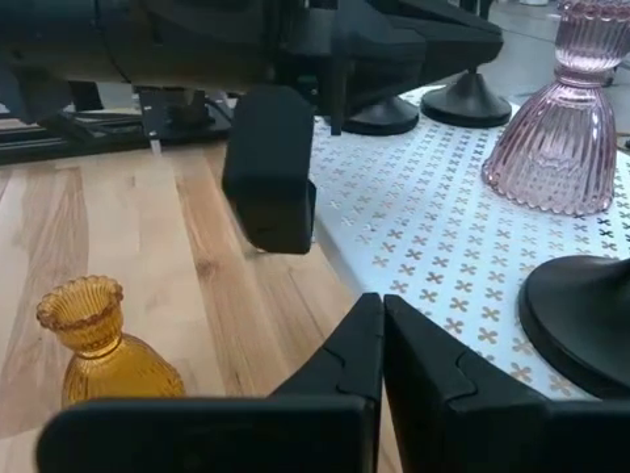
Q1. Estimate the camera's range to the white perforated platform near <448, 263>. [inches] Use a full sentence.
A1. Along the camera's viewing axis, the white perforated platform near <448, 263> is 6.7 inches out.

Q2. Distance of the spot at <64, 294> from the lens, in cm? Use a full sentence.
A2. The range from the camera to the spot at <64, 294> is 22.4 centimetres.

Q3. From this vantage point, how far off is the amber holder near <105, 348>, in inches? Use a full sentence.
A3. Relative to the camera, the amber holder near <105, 348> sits at a depth of 9.2 inches.

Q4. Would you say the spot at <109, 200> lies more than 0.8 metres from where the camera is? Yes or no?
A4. No.

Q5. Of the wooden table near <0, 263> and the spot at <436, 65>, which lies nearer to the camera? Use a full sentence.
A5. Of the wooden table near <0, 263> and the spot at <436, 65>, the camera is closer to the spot at <436, 65>.

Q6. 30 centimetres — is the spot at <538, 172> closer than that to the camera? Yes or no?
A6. Yes.

